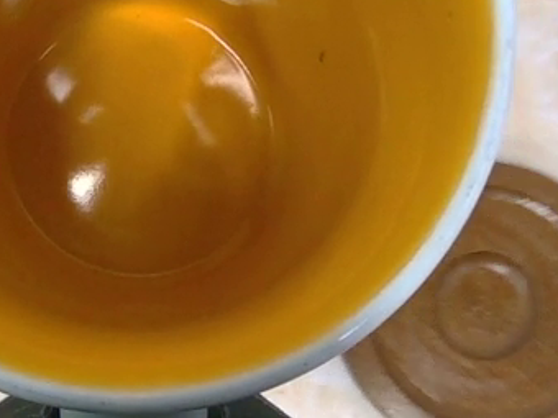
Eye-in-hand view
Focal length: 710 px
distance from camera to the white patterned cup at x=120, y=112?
I'd say 0.136 metres.
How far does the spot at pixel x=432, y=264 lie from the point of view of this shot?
It's roughly 0.078 metres from the lens.
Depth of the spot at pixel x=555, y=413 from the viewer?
That's 0.277 metres.
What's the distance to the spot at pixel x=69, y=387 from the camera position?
Roughly 0.071 metres from the viewpoint.
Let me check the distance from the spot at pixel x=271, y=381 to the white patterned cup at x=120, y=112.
Around 0.078 metres, point to point.
